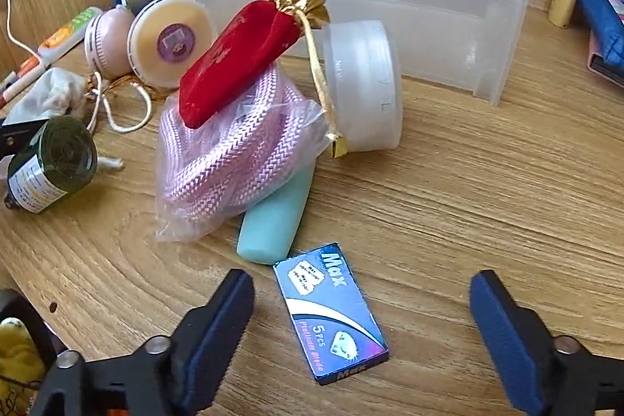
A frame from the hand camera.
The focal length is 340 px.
Would the gripper, opening to 1.4 centimetres, be too small for the small blue box located at <340, 336>? -> yes
Is the green bottle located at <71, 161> located up or down from the small blue box located at <340, 336>, as seen in the picture? -> up
Keeping the green bottle where it is, which way must the small blue box located at <340, 336> be moved to reach it, right or left? -> left
